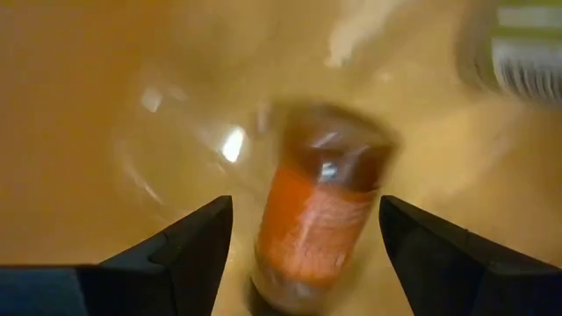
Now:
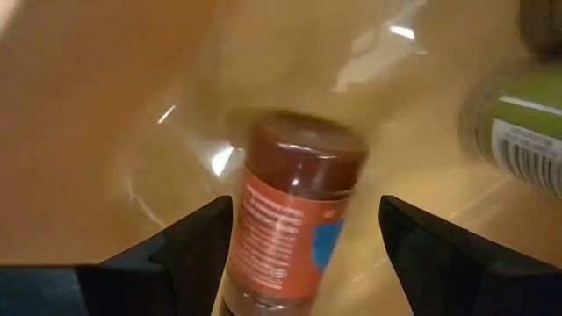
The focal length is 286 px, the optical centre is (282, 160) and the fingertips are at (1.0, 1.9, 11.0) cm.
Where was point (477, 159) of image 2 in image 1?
[480, 90]
